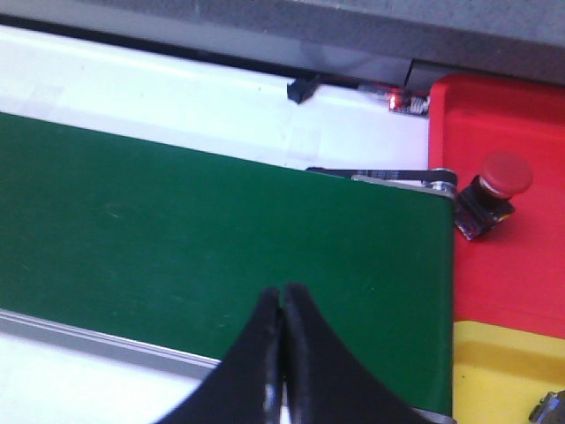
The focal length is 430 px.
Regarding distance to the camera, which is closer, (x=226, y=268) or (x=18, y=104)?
(x=226, y=268)

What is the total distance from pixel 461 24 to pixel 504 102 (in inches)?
4.03

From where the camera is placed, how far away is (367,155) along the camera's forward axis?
1.409 feet

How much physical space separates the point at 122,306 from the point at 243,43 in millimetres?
313

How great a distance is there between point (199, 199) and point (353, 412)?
263 millimetres

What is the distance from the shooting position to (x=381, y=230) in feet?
0.99

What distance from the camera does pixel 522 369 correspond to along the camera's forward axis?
0.31 meters

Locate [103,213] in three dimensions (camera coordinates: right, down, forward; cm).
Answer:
(-12.3, 0.8, 30.5)

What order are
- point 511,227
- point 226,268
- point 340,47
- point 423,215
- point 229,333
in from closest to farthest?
point 229,333, point 226,268, point 423,215, point 511,227, point 340,47

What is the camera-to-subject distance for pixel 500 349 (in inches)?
11.97

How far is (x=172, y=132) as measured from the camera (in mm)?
439

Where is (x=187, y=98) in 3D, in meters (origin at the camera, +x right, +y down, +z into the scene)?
(-0.098, -0.110, 0.465)

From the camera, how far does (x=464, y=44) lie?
0.39 m

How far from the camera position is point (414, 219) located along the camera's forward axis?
0.31m

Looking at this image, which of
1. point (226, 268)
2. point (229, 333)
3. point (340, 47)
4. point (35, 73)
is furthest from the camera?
point (35, 73)

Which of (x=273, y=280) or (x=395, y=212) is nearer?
(x=273, y=280)

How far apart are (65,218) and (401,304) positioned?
232 mm

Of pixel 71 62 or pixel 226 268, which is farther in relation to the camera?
pixel 71 62

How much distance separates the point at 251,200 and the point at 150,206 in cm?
7.1

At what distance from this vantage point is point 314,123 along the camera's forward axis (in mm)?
449

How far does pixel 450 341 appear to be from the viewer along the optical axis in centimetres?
26.6

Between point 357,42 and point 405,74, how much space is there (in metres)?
0.07

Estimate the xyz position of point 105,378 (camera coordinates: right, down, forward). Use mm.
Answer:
(-124, 126, 313)
